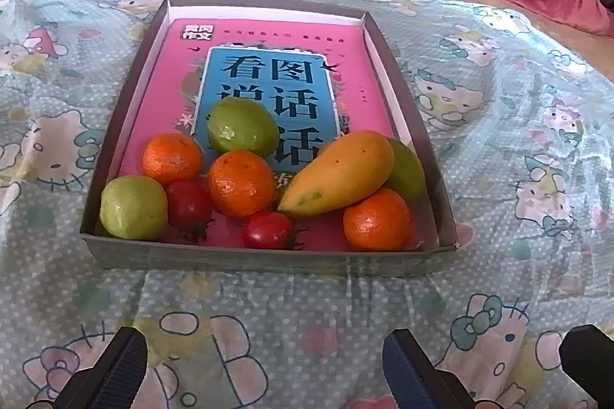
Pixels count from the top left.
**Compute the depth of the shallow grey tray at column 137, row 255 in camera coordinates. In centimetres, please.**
~20.6 cm

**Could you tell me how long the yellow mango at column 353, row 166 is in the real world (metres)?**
~0.077 m

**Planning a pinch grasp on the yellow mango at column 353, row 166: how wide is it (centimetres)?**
~3.6 cm

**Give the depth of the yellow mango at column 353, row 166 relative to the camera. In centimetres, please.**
~20.6 cm

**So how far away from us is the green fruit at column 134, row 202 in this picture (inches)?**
~7.6 in

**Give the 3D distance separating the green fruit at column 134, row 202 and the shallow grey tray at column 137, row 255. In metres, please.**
~0.031 m

